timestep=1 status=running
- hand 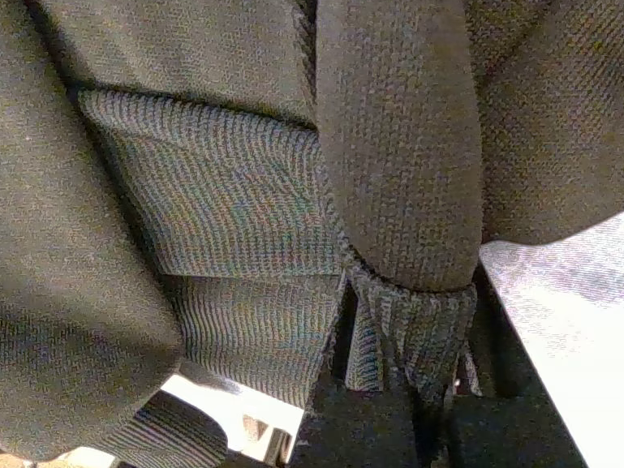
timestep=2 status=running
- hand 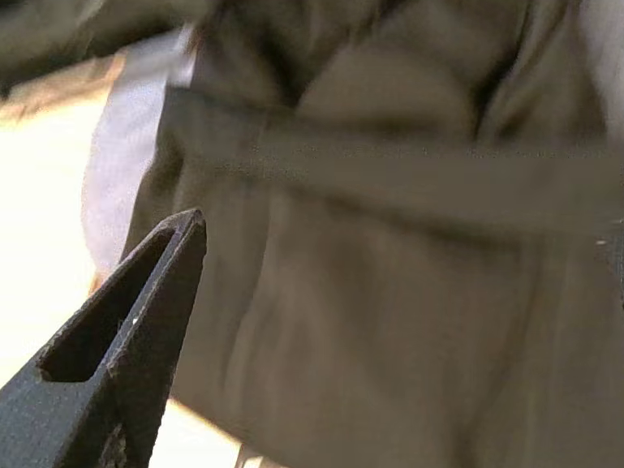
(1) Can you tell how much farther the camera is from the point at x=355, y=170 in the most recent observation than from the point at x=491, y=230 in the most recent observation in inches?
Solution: about 1.8 in
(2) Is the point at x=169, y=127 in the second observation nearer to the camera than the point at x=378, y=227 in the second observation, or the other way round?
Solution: the point at x=378, y=227 in the second observation
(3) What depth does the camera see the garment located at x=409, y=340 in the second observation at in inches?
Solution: about 11.1 in
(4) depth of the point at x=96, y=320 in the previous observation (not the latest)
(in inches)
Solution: about 7.1 in
